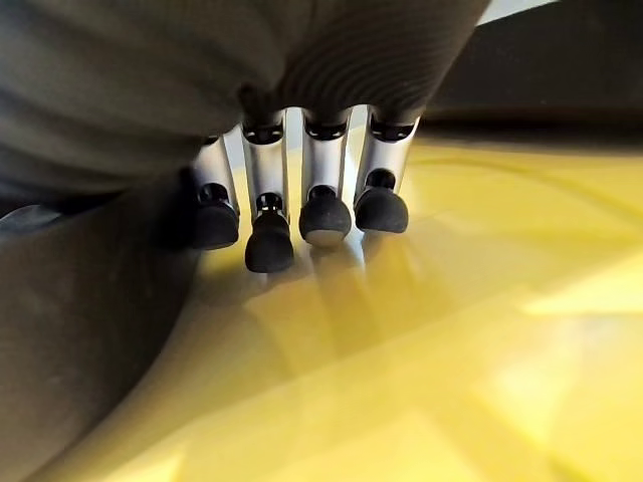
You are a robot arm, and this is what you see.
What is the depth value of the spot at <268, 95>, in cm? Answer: 7.3 cm
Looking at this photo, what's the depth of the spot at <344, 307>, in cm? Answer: 10.1 cm
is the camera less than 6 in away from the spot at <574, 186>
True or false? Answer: true
